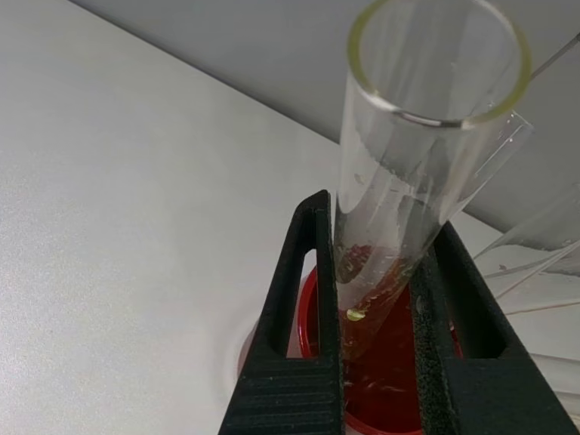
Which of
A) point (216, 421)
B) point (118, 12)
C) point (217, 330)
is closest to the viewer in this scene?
point (216, 421)

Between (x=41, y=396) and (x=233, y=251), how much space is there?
0.12 meters

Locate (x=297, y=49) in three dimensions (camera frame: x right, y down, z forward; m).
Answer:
(0.006, -0.106, 0.310)

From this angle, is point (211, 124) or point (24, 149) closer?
point (24, 149)

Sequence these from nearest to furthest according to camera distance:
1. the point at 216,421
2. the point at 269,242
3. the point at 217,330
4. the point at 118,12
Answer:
1. the point at 216,421
2. the point at 217,330
3. the point at 269,242
4. the point at 118,12

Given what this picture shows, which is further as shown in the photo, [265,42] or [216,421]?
[265,42]

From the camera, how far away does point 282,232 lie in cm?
30.5

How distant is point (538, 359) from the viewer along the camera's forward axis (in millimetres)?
331

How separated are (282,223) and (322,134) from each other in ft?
0.30

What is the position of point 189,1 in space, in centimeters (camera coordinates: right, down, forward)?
(-6.1, -13.1, 30.2)

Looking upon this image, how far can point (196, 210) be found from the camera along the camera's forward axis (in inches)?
11.34

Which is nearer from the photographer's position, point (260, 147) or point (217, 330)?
point (217, 330)

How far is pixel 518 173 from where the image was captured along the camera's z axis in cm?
35.0

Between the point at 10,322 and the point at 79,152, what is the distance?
97 mm

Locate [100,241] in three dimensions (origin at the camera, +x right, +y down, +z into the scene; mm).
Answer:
(-97, 12, 258)

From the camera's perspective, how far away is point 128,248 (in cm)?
26.2

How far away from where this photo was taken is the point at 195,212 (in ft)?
0.94

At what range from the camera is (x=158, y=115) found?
30.7cm

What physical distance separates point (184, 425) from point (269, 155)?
0.568 feet

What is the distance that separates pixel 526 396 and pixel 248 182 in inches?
9.98

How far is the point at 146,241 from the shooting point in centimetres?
26.7

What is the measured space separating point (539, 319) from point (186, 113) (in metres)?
0.30

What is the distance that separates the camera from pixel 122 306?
0.813ft
